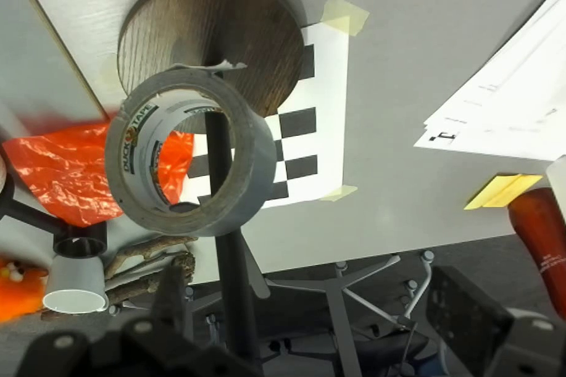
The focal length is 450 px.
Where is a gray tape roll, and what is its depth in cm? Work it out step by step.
Position in the image: (181, 93)
Edge pixels: (106, 148), (275, 155)
Size in the image = √((275 - 106)² + (155 - 148)²) = 169 px
Physical size ≈ 10.8 cm
Distance = focal length · physical size / size in the image = 450 · 10.8 / 169 = 28.8 cm
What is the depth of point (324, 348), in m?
2.974
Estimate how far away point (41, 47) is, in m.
0.396
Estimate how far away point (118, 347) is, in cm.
11.3
